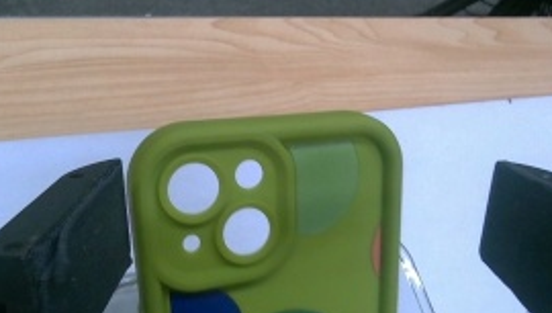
What's the distance between the green phone case at (277, 279) and the spot at pixel (407, 7)? Round it. -> 163 cm.
Estimate depth: the green phone case at (277, 279). Round it. -> 12 cm.
What distance is the spot at pixel (407, 7) from the camera at? Round it. -> 158 cm.
